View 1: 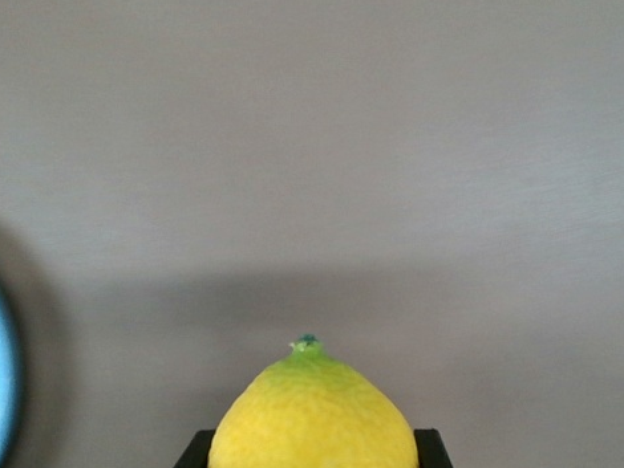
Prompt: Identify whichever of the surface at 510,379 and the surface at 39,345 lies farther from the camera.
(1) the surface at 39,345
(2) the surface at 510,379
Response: 1

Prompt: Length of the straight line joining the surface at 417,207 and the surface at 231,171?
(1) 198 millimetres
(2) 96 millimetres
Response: 2

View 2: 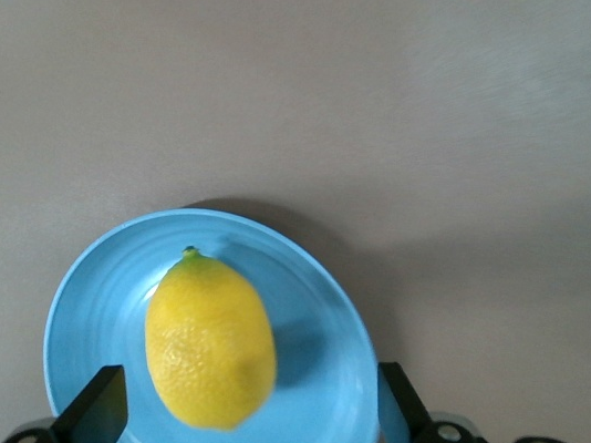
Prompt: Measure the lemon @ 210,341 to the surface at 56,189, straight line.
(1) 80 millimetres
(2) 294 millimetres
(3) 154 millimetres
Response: 3

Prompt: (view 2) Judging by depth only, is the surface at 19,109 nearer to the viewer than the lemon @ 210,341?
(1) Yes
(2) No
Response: 2

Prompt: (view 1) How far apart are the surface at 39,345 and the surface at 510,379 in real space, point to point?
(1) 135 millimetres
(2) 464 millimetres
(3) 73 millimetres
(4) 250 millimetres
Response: 4

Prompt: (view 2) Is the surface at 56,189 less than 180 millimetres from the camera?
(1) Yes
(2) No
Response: 2

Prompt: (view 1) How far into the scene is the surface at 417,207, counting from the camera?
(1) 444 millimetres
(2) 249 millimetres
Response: 2

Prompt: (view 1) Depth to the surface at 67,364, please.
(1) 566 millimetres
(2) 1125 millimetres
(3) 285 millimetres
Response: 3

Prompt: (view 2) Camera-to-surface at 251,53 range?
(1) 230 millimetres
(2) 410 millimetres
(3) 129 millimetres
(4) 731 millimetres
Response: 1

